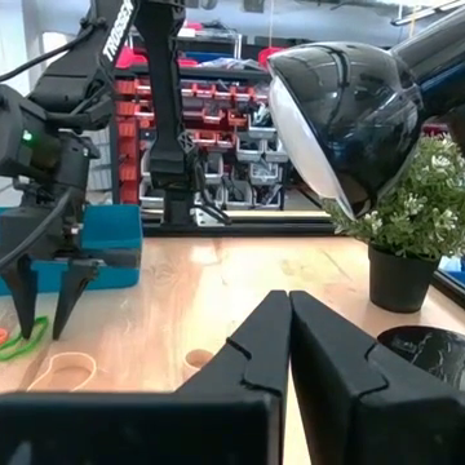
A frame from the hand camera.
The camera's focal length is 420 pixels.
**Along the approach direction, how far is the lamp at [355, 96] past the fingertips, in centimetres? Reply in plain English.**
Around 17.9 centimetres to go.

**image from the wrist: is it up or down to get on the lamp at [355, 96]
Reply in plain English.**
It's up.

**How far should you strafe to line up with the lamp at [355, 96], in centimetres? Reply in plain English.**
5.8 centimetres to the right, approximately.

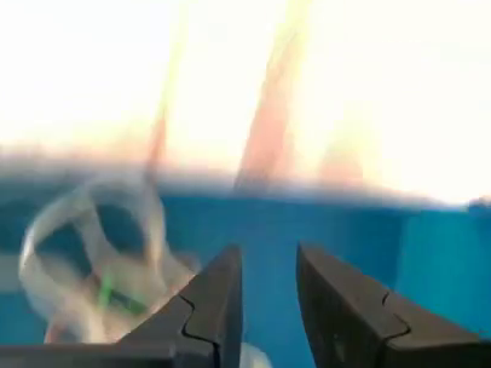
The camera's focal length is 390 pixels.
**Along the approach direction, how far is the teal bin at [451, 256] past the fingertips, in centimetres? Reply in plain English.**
Around 9.2 centimetres to go.

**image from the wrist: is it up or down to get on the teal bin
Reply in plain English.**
It's down.

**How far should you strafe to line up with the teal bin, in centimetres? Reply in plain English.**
11.1 centimetres to the right, approximately.

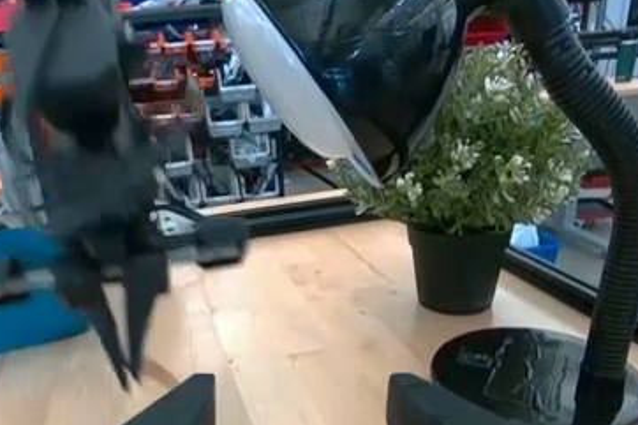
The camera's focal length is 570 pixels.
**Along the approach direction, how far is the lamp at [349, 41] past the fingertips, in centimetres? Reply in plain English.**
Around 14.8 centimetres to go.

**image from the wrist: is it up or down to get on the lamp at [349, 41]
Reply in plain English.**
It's up.

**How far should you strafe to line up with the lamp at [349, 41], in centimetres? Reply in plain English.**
3.0 centimetres to the right, approximately.

